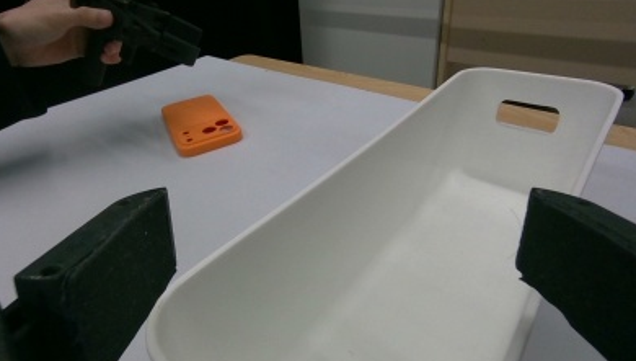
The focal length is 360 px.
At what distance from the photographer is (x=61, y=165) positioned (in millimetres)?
396

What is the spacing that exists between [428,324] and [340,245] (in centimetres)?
6.7

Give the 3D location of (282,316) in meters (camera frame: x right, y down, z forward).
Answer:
(-0.017, 0.067, 0.176)

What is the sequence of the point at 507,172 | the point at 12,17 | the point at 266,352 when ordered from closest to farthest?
1. the point at 266,352
2. the point at 507,172
3. the point at 12,17

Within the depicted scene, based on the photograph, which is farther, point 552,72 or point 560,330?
point 552,72

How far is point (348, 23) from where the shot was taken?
158.7 centimetres

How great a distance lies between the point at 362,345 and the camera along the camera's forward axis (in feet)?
0.636

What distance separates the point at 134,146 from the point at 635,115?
2.005 m

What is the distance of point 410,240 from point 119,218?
0.699 ft

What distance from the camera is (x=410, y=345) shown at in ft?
0.630

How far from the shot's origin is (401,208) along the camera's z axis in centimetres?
25.1

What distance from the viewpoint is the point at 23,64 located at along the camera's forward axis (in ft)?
1.158

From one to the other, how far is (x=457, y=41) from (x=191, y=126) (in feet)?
4.196

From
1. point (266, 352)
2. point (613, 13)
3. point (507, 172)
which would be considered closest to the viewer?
point (266, 352)

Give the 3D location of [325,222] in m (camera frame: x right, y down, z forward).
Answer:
(0.004, 0.021, 0.179)

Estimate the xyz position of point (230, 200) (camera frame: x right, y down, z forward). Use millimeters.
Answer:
(-78, 17, 316)

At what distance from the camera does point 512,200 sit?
281 millimetres

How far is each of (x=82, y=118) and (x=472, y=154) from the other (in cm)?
52.0

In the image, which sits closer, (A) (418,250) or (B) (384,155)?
(B) (384,155)

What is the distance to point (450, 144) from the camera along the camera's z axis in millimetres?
286

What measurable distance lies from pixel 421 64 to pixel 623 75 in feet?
2.188

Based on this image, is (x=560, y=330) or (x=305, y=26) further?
(x=305, y=26)

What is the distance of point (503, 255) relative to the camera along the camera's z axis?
9.35 inches
